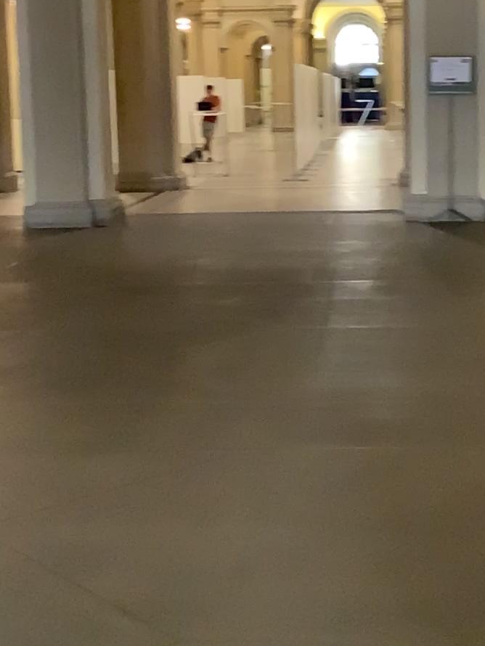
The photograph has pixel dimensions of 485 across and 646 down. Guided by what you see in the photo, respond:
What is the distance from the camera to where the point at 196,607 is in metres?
3.34

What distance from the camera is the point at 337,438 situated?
4802mm

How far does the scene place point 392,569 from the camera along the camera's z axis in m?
3.53

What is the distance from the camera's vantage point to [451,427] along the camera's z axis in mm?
4866

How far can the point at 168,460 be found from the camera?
4.63 metres

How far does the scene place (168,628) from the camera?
10.6 ft
